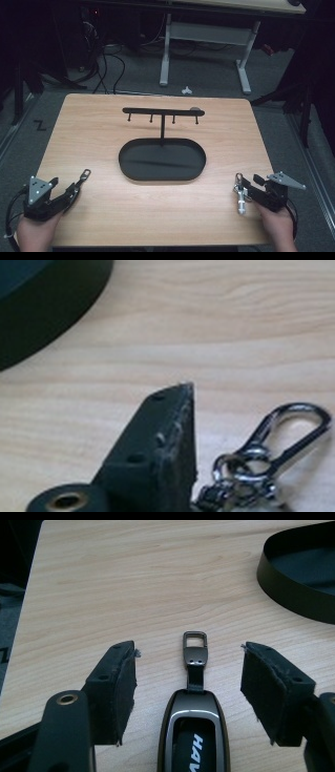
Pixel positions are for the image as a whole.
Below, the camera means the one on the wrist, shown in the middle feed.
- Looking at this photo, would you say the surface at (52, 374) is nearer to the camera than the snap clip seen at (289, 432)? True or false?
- False.
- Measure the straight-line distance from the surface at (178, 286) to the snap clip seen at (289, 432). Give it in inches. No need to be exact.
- Somewhere around 4 inches.
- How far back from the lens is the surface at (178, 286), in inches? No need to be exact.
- 9 inches or so.
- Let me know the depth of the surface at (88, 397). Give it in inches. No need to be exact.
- The surface at (88, 397) sits about 8 inches away.
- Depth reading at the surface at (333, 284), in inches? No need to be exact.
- Looks like 8 inches.
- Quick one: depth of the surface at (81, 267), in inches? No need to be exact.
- Somewhere near 9 inches.
